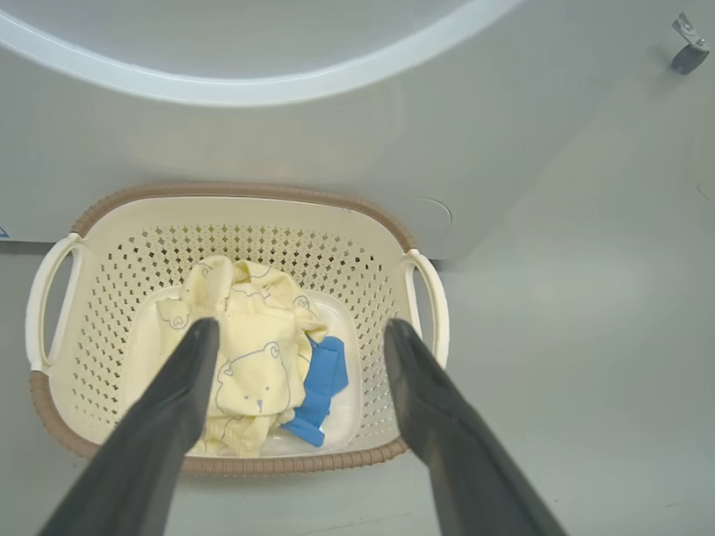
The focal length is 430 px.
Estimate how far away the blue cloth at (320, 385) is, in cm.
39.4
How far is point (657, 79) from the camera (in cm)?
81.2
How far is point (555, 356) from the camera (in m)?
0.494
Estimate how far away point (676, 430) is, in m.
0.466
